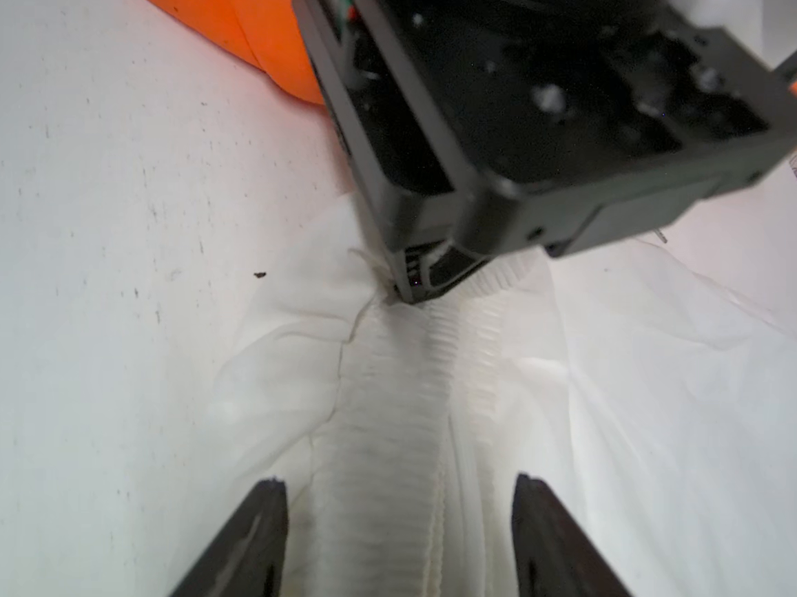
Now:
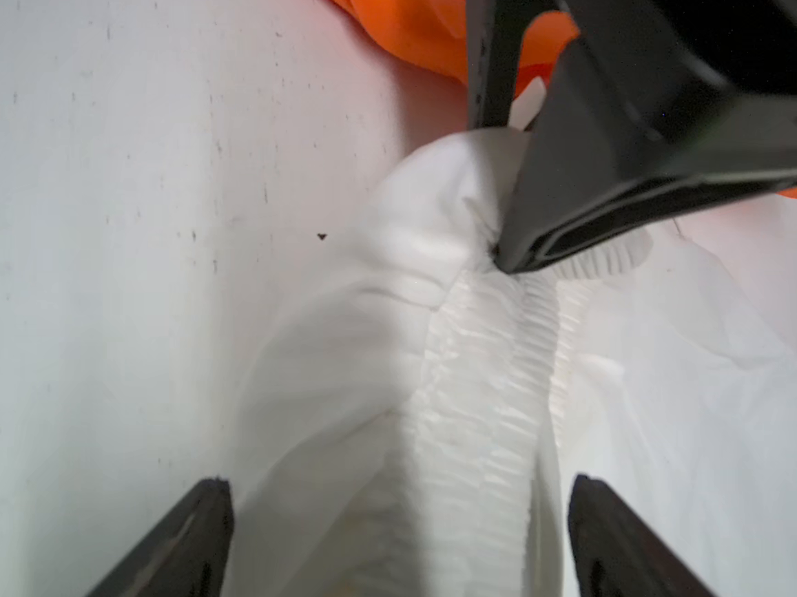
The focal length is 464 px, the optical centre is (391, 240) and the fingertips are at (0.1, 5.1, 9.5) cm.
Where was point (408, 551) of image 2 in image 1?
[333, 553]
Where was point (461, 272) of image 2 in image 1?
[368, 308]
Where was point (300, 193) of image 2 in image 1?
[234, 240]
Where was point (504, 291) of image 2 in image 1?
[409, 318]
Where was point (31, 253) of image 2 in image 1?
out of view
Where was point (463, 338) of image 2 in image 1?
[375, 362]
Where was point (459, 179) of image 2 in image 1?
[347, 233]
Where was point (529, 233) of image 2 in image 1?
[403, 274]
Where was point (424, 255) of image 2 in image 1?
[331, 299]
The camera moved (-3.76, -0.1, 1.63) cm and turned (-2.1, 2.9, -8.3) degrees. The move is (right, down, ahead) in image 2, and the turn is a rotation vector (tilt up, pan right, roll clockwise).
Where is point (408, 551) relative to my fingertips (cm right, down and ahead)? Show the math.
In image 1: (333, 553)
Lens distortion: small
Corrected for the turn = (333, 553) rotated by (2.1, -2.9, 8.3) degrees = (268, 519)
Disparity in x = 268 - 408 = -140 px
Pixels from centre = 268 - 391 = -123 px
Depth = (focal length × move right - pixels from centre × move ahead) / disparity = (464 × (-3.76) - (-123) × 1.63) / (-140) = (-1744.64 - (-200.49)) / (-140) = -1544.15 / (-140) = 11.0 cm
Right of the camera ≈ 0.4 cm
Down from the camera ≈ 6.9 cm
From the fingertips = (right, down, depth) - fingertips = (0.4, 6.9, 11.0) - (0.1, 5.1, 9.5) = (0.3, 1.8, 1.5) cm
Between the fingers? no
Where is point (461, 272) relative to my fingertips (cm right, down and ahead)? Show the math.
In image 1: (368, 308)
Lens distortion: small
Corrected for the turn = (368, 308) rotated by (2.1, -2.9, 8.3) degrees = (336, 285)
Disparity in x = 336 - 461 = -125 px
Pixels from centre = 336 - 391 = -55 px
Depth = (focal length × move right - pixels from centre × move ahead) / disparity = (464 × (-3.76) - (-55) × 1.63) / (-125) = (-1744.64 - (-89.65)) / (-125) = -1654.99 / (-125) = 13.2 cm
Right of the camera = (x - centre x) × depth / focal length = (461 - 391) × 13.2 / 464 = 2.0 cm
Down from the camera = (y - centre y) × depth / focal length = (272 - 240) × 13.2 / 464 = 0.9 cm
From the fingertips = (right, down, depth) - fingertips = (2.0, 0.9, 13.2) - (0.1, 5.1, 9.5) = (1.9, -4.2, 3.7) cm
Between the fingers? no
